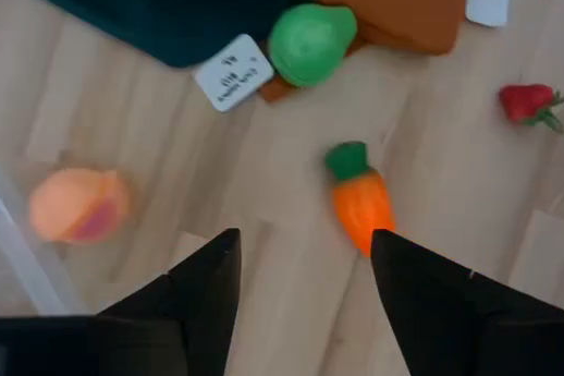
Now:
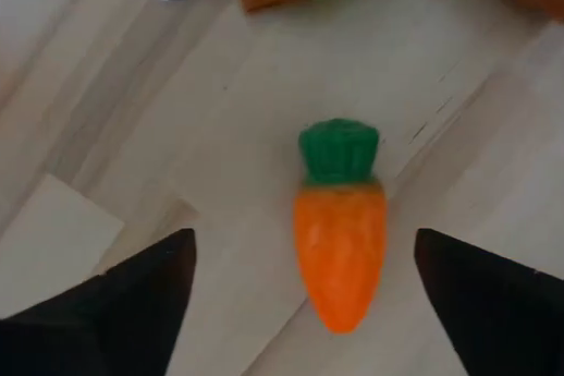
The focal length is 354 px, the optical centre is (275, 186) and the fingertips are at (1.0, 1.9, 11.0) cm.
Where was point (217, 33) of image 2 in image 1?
[256, 120]
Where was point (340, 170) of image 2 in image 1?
[352, 169]
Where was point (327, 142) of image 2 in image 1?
[341, 157]
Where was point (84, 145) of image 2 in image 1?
[199, 207]
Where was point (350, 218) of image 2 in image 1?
[366, 192]
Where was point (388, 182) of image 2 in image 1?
[378, 167]
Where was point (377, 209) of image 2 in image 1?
[379, 183]
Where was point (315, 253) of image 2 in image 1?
[355, 218]
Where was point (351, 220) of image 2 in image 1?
[367, 193]
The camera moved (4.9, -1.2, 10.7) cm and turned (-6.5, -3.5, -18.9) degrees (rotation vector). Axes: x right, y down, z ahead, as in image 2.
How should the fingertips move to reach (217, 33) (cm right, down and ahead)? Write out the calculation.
In image 1: (256, 120)
Lens distortion: small
With the camera's turn undone = (256, 120) rotated by (6.5, 3.5, 18.9) degrees = (307, 79)
Parallax in x = 307 - 217 = 90 px
Pixels from centre = 307 - 275 = 32 px
Depth = (focal length * move right - pixels from centre * move ahead) / parallax = (354 * 4.9 - 32 * 10.7) / 90 = (1734.6 - 342.4) / 90 = 1392.2 / 90 = 15.5 cm
Right of the camera = (x - centre x) * depth / focal length = (217 - 275) * 15.5 / 354 = -2.5 cm
Down from the camera = (y - centre y) * depth / focal length = (33 - 186) * 15.5 / 354 = -6.7 cm
From the fingertips = (right, down, depth) - fingertips = (-2.5, -6.7, 15.5) - (1.0, 1.9, 11.0) = (-3.5, -8.6, 4.5) cm
Is that point where the fingertips would close? no
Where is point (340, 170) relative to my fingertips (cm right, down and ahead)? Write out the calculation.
In image 1: (352, 169)
Lens distortion: small
With the camera's turn undone = (352, 169) rotated by (6.5, 3.5, 18.9) degrees = (383, 159)
Parallax in x = 383 - 340 = 43 px
Pixels from centre = 383 - 275 = 108 px
Depth = (focal length * move right - pixels from centre * move ahead) / parallax = (354 * 4.9 - 108 * 10.7) / 43 = (1734.6 - 1155.6) / 43 = 579 / 43 = 13.5 cm
Right of the camera = (x - centre x) * depth / focal length = (340 - 275) * 13.5 / 354 = 2.5 cm
Down from the camera = (y - centre y) * depth / focal length = (170 - 186) * 13.5 / 354 = -0.6 cm
From the fingertips = (right, down, depth) - fingertips = (2.5, -0.6, 13.5) - (1.0, 1.9, 11.0) = (1.5, -2.5, 2.5) cm
Is that point where the fingertips would close? no
